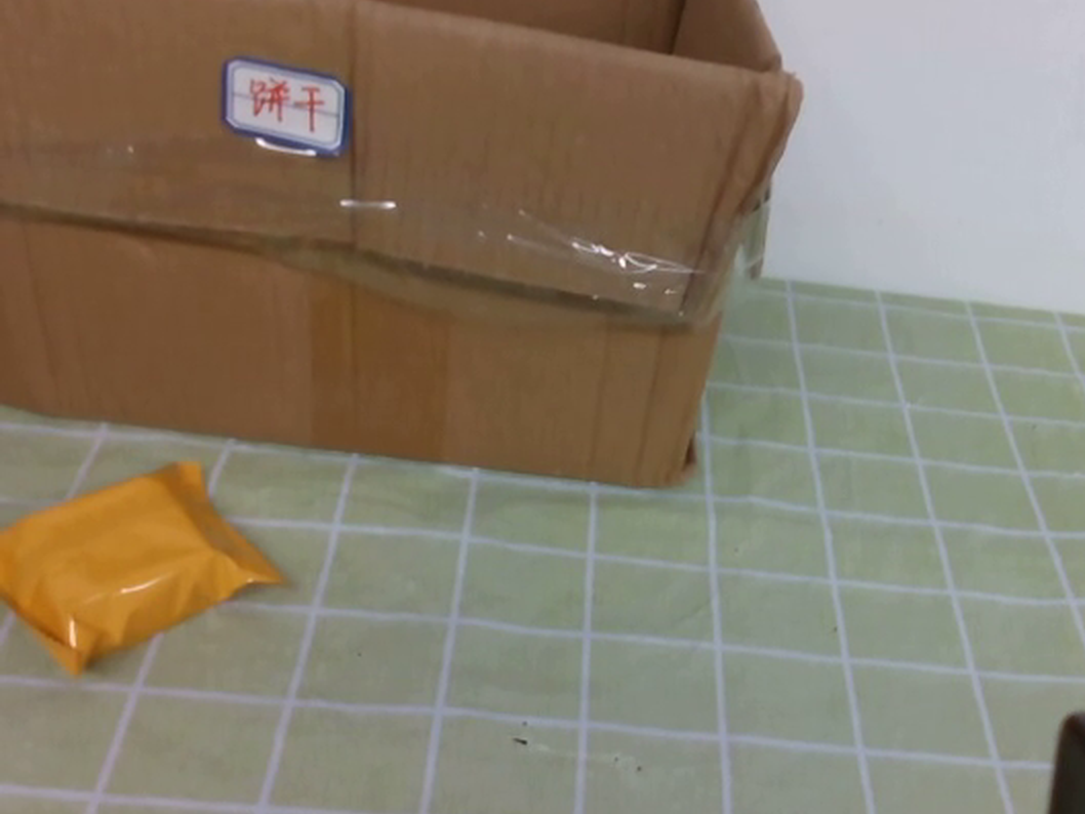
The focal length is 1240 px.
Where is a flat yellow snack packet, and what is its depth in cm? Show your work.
Location: (117, 558)
Opposite edges: (97, 491), (161, 633)
Size in pixels = √((161 - 97)² + (633 - 491)²) = 156 px
Physical size ≈ 5.6 cm
Depth = focal length × physical size / size in pixels = 1240 × 5.6 / 156 = 44.5 cm
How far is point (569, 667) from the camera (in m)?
0.448
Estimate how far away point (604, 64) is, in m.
0.388
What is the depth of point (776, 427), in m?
0.573
